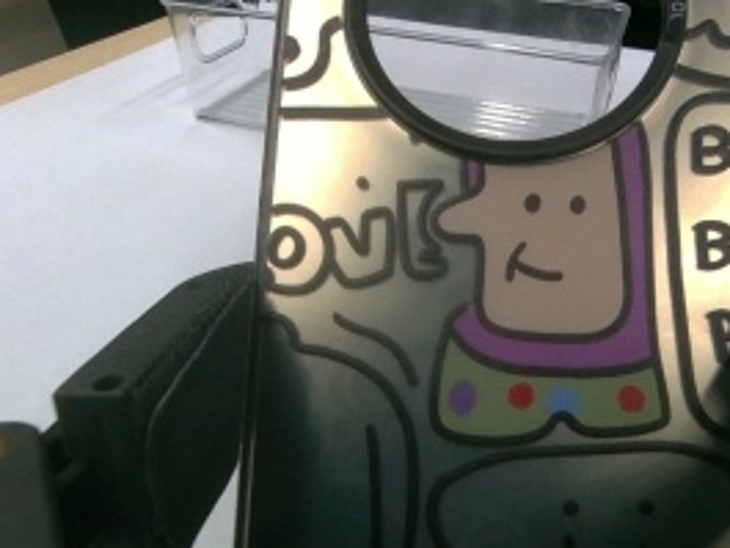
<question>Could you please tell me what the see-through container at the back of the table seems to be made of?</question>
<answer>It seems to be made of clear plastic.</answer>
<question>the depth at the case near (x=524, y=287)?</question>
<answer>It's roughly 8.2 centimeters from the lens.</answer>
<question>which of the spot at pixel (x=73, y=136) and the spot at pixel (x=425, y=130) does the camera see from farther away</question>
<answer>The spot at pixel (x=73, y=136) is deeper.</answer>
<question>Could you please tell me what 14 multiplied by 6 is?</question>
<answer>14 multiplied by 6 is 84.</answer>
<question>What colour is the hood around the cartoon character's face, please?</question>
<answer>The hood is purple.</answer>
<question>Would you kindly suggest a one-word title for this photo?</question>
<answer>Cartoon</answer>
